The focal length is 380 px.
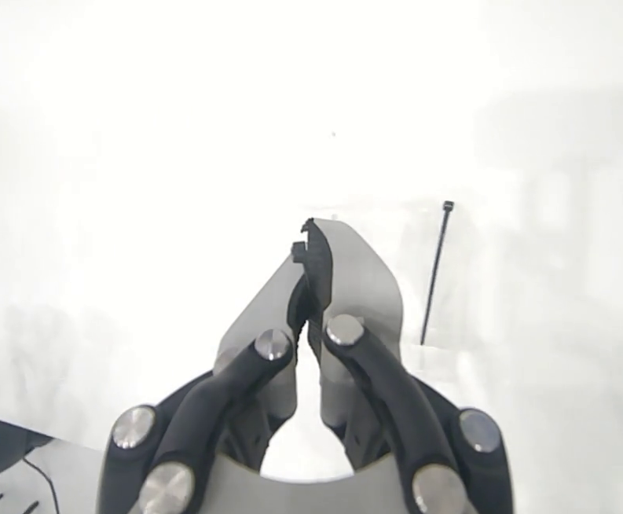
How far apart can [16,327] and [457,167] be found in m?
0.57

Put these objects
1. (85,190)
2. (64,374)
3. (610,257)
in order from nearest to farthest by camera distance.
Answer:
(610,257) < (85,190) < (64,374)

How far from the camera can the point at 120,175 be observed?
13.75 inches

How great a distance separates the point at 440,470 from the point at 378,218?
0.18 m

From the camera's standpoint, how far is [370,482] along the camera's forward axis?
0.06 metres

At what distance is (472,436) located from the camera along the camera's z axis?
2.62 inches

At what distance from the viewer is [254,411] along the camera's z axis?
0.260 feet

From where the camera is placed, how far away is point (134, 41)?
0.32 meters

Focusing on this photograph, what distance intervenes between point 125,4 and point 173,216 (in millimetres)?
196

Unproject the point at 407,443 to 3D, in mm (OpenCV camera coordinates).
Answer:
(18, 34, 64)

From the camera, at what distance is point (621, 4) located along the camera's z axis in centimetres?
16.3

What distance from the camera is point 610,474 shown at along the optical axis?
18.7 centimetres

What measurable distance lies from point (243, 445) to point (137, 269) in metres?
0.32

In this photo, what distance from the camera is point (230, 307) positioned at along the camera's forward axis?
300 mm

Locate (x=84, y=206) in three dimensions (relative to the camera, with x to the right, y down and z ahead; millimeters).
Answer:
(-243, -55, 381)

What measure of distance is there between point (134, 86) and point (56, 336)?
31.5cm

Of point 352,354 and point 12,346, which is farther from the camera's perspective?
point 12,346

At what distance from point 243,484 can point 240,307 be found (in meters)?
0.24

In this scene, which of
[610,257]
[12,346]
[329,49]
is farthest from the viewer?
[12,346]

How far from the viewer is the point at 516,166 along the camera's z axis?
0.630ft

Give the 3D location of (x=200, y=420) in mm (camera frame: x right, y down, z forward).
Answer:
(-21, 32, 70)

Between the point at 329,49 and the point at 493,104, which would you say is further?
the point at 329,49

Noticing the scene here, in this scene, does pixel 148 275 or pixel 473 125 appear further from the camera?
pixel 148 275
